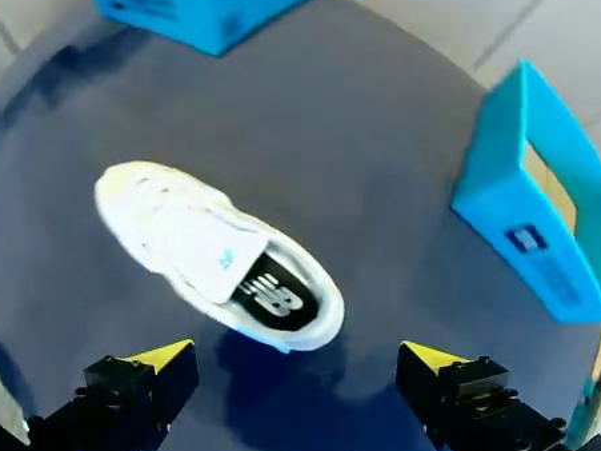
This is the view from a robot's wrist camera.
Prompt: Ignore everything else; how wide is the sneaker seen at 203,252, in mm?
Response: roughly 85 millimeters

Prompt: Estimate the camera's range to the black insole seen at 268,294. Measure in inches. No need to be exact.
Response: roughly 10 inches

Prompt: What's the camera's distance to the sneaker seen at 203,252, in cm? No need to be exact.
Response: roughly 21 centimeters

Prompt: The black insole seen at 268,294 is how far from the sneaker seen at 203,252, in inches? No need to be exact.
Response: roughly 3 inches

